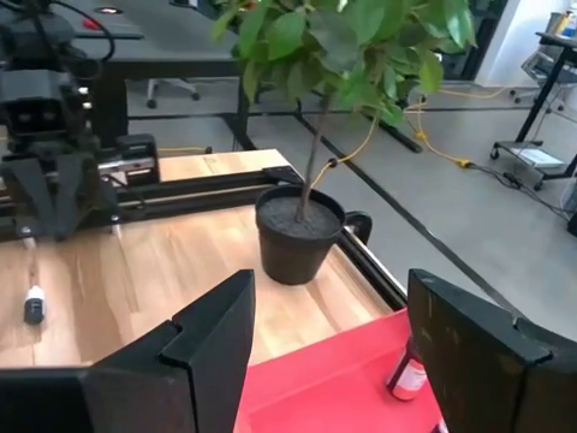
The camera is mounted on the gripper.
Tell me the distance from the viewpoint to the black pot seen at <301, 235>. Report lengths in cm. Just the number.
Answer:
49
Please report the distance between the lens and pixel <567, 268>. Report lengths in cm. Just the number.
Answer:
206
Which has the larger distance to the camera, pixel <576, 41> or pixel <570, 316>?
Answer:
pixel <576, 41>
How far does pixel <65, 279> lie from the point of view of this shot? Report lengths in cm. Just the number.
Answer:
48
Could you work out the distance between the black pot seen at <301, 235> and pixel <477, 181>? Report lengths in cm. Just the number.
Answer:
264
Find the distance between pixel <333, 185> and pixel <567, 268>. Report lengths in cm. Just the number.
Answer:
136
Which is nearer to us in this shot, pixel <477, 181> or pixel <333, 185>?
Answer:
pixel <333, 185>
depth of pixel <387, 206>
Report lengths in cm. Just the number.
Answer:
228
